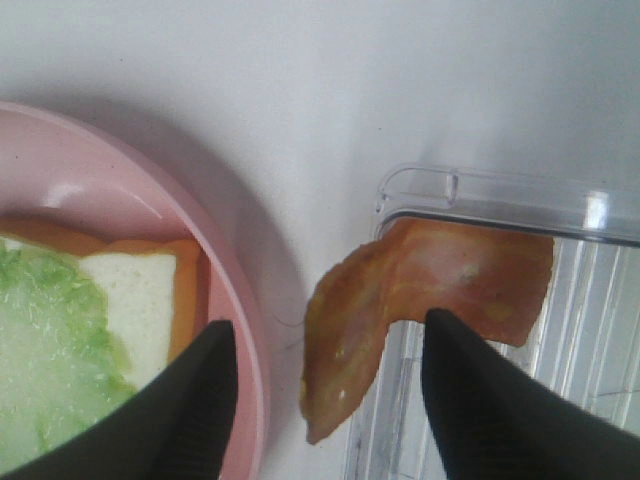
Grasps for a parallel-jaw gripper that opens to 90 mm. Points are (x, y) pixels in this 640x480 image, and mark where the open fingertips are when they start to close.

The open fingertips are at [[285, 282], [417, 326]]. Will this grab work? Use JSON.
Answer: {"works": true}

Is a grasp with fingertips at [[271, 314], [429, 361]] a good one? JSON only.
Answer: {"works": true}

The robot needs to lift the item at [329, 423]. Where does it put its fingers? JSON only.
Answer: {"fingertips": [[282, 293], [419, 330]]}

